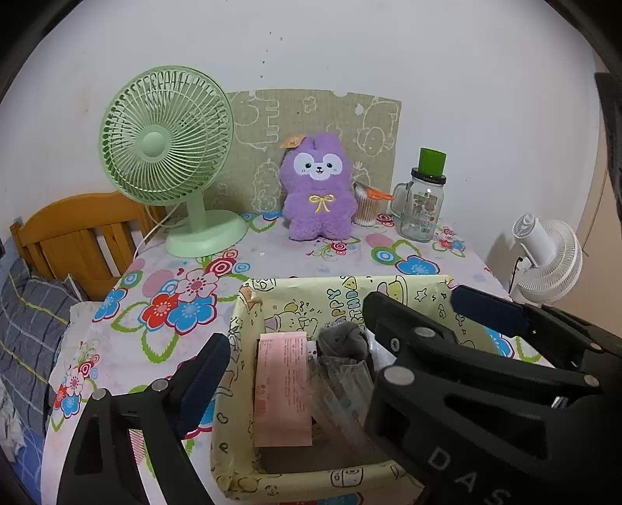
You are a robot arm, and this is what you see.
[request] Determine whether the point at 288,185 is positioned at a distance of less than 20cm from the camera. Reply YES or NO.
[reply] NO
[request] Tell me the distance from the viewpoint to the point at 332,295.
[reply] 19.9cm
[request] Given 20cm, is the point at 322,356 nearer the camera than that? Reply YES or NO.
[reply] YES
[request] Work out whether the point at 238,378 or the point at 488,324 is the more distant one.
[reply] The point at 238,378
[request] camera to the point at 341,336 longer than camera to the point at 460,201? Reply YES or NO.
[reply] NO
